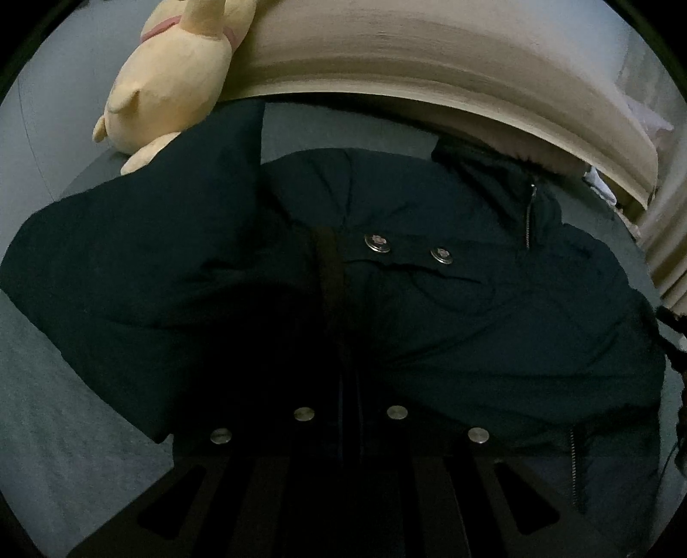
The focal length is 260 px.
<question>Would you say the surface at (299, 237) sits under 4.5 in away from the camera?
1. No
2. Yes</question>
<answer>1</answer>
<question>Would you say the dark jacket at (494, 310) sits under 7.7 in away from the camera?
1. No
2. Yes</question>
<answer>2</answer>
<question>Would you say the surface at (387, 302) sits under 3 in away from the camera?
1. No
2. Yes</question>
<answer>1</answer>
<question>Would you say the surface at (462, 368) sits under 10 in away from the camera?
1. No
2. Yes</question>
<answer>2</answer>
<question>Would you say the surface at (134, 287) sits under 2 in away from the camera?
1. Yes
2. No</question>
<answer>2</answer>
<question>Would you say the surface at (384, 205) sits under 20 in away from the camera?
1. No
2. Yes</question>
<answer>2</answer>
<question>Depth of the surface at (537, 450) from the viewer?
1. 4.0 in
2. 2.0 in</question>
<answer>1</answer>
<question>Give me the range from the camera to the surface at (188, 118).
1. 8.2 in
2. 4.9 in</question>
<answer>1</answer>
